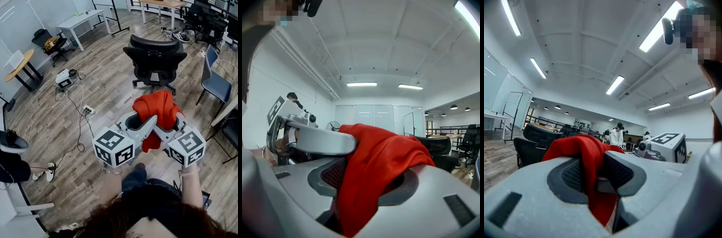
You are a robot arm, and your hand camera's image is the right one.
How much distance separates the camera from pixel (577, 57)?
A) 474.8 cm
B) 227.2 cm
B)
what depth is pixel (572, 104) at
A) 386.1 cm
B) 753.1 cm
A)
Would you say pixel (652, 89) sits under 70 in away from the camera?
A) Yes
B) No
B)
